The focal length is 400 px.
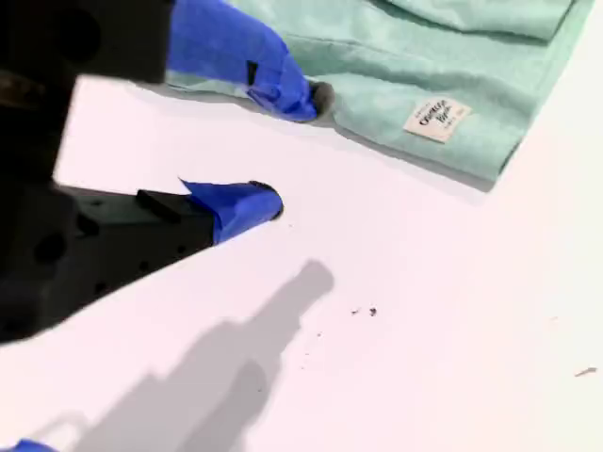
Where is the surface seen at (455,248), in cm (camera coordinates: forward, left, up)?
(16.7, -5.5, -1.4)

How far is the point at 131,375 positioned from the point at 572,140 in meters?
0.218

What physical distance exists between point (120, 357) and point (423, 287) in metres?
0.138

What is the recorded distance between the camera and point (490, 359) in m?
0.144

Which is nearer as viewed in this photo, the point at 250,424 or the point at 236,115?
the point at 250,424

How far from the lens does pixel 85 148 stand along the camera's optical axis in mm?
265

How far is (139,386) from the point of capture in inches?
6.91

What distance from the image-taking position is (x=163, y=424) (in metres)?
0.164

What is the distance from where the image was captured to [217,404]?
0.163m

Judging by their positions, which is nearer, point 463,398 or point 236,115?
point 463,398

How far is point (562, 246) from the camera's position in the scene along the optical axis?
15.6 cm

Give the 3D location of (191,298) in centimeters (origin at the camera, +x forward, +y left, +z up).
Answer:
(19.1, 6.1, -4.1)

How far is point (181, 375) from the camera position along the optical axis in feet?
0.568

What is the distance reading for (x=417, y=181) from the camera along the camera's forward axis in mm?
187

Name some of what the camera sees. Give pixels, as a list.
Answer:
- t-shirt (425, 56)
